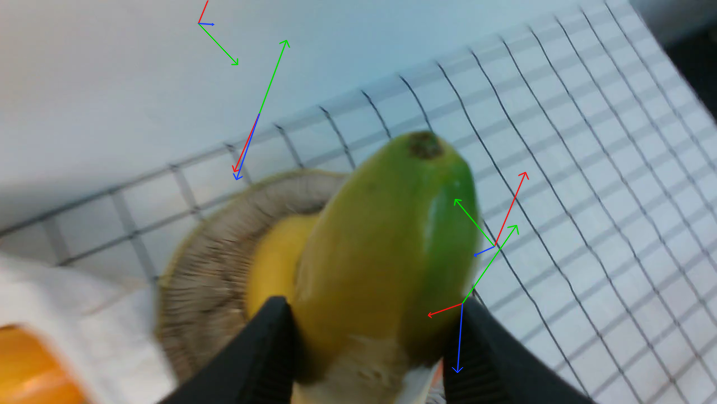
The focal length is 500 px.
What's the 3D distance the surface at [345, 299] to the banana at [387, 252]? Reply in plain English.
The distance of the surface at [345, 299] from the banana at [387, 252] is about 1.3 cm.

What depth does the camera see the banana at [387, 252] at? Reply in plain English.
The banana at [387, 252] has a depth from the camera of 8.8 cm.

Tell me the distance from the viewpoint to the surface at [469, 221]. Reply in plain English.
The camera is separated from the surface at [469, 221] by 9.5 cm.

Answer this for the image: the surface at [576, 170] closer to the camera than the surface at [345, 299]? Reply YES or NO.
NO

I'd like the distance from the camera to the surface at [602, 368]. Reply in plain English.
In this image, the depth of the surface at [602, 368] is roughly 46.8 cm.

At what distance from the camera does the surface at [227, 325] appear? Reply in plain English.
The distance from the camera to the surface at [227, 325] comes out to 35.9 cm.

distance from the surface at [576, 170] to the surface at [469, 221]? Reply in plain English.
The distance separating the surface at [576, 170] and the surface at [469, 221] is roughly 49.1 cm.

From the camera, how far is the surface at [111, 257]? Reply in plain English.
The distance from the camera to the surface at [111, 257] comes out to 36.4 cm.

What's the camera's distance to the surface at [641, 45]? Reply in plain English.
The estimated depth of the surface at [641, 45] from the camera is 63.9 cm.

